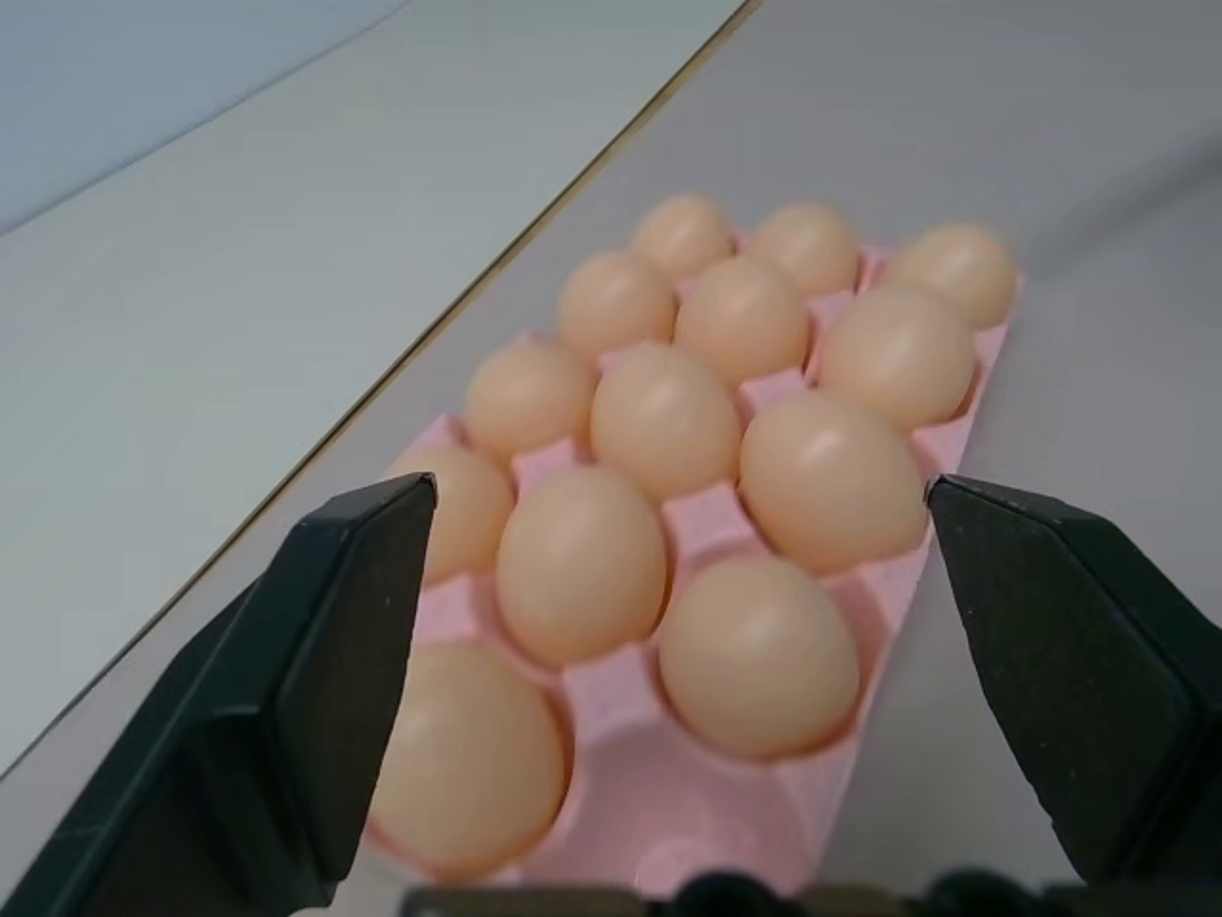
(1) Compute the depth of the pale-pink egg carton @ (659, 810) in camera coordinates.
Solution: 13.5 centimeters
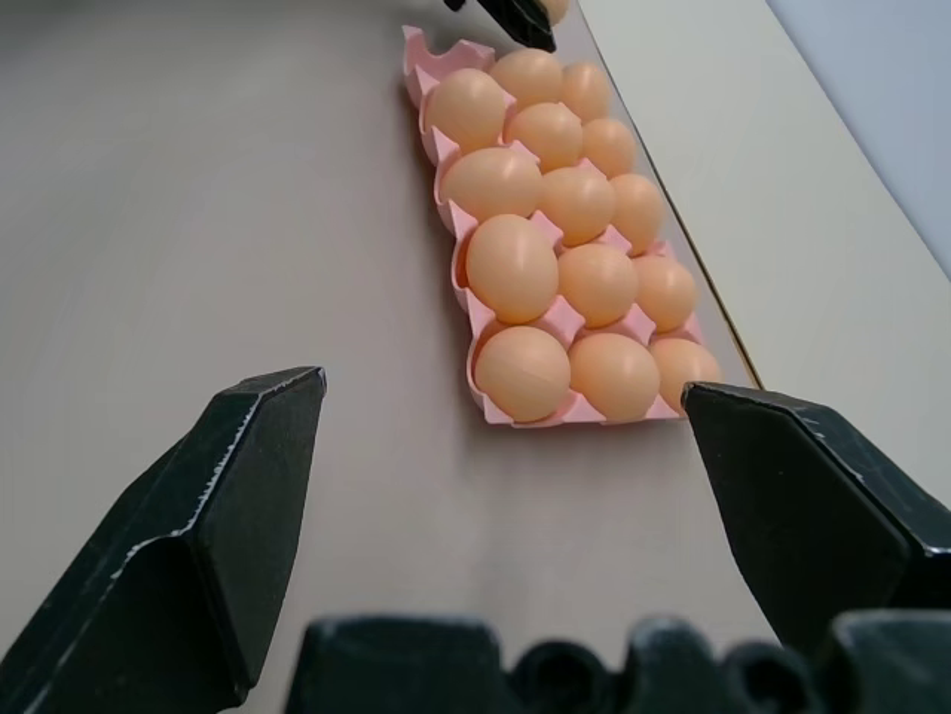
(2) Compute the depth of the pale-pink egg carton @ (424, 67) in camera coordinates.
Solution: 31.7 centimeters
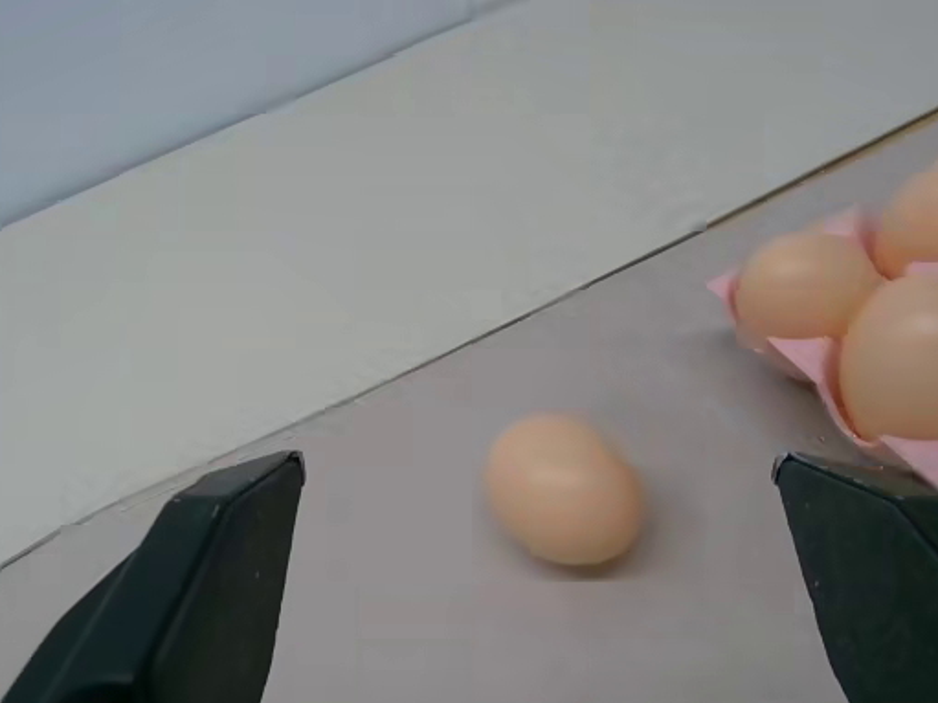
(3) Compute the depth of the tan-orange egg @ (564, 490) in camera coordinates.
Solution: 17.7 centimeters
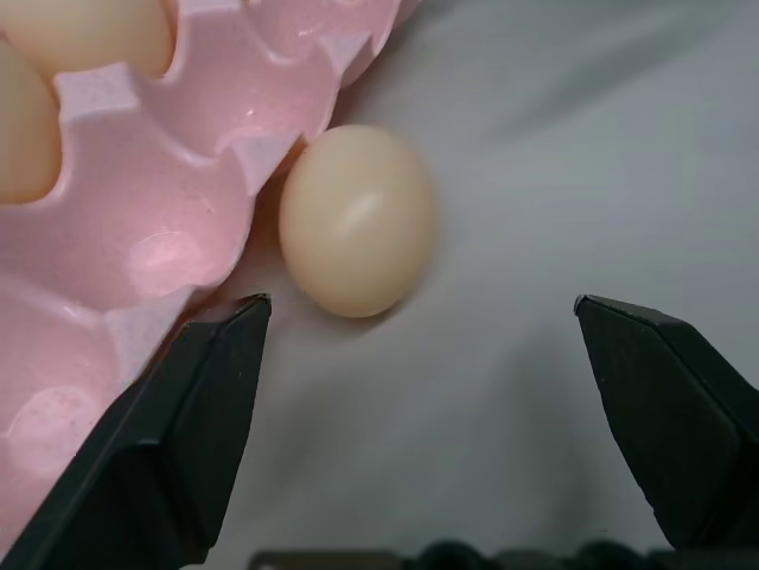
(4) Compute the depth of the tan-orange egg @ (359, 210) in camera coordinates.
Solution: 10.6 centimeters
